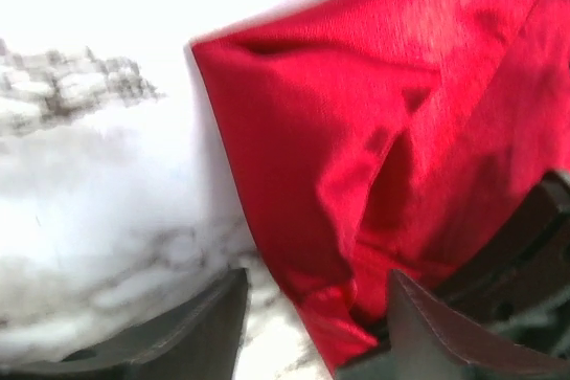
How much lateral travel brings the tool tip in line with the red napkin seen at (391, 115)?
Right 1.1 inches.

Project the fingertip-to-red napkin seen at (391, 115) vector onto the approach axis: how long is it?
1.8 inches.

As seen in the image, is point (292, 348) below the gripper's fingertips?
Yes.

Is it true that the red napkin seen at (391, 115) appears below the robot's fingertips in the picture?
No.

